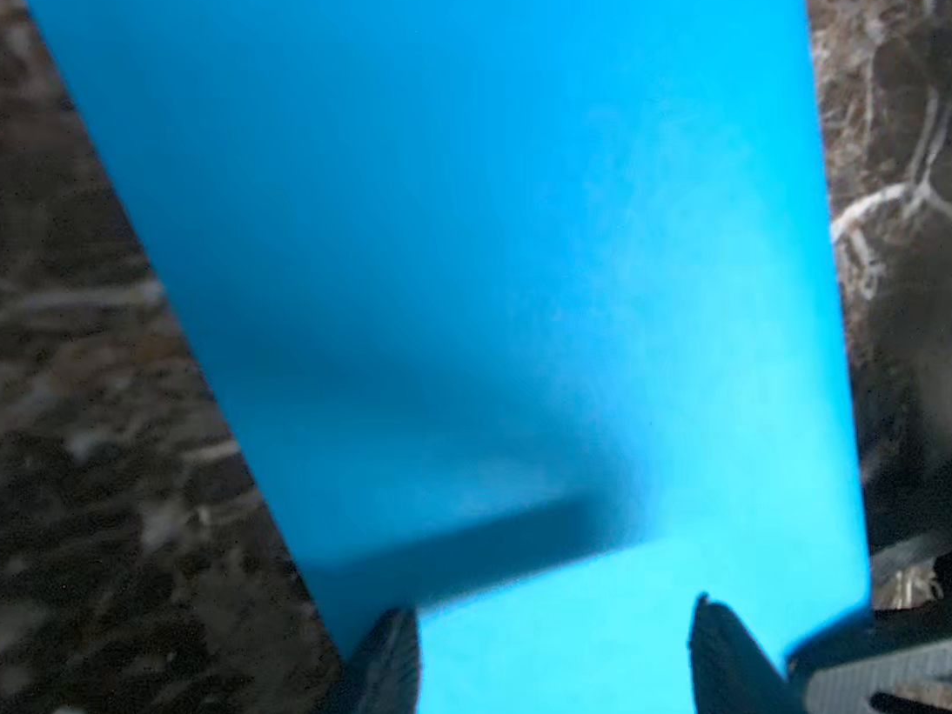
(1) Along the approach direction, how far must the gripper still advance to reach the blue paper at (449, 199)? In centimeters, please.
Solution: 1.4 centimeters
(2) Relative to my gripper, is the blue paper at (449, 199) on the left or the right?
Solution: Left
